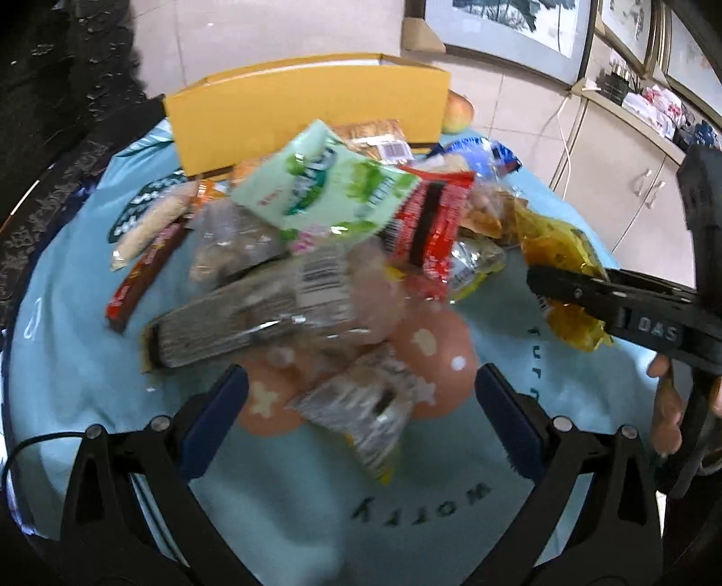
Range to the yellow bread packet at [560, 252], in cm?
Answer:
roughly 13.5 centimetres
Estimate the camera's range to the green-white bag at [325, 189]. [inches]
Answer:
roughly 6.0 inches
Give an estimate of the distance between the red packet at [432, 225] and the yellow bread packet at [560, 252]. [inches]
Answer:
roughly 3.3 inches
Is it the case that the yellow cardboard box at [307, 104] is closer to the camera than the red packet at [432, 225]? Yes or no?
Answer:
no
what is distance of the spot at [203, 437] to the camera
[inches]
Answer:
roughly 2.6 inches
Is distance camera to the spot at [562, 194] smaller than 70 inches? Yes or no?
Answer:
yes
